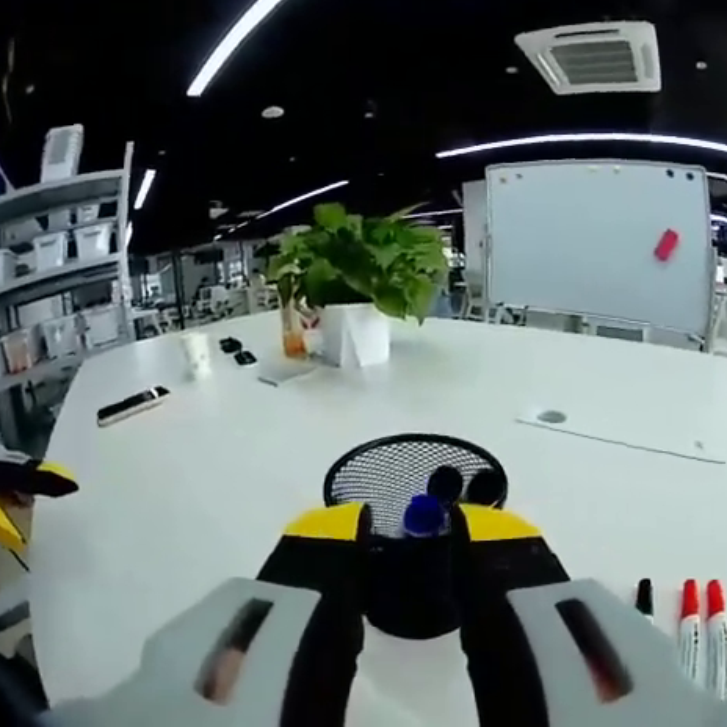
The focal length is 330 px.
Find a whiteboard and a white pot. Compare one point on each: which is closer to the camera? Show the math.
Whiteboard: at (574, 226), depth ≈ 100.8 cm
White pot: at (354, 328), depth ≈ 62.4 cm
Comparison: 62.4 < 100.8
Closer to the camera: white pot
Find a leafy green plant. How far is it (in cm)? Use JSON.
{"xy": [348, 257], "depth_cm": 55.5}
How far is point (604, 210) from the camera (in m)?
0.92
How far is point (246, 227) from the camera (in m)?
4.92
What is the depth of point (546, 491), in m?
0.27
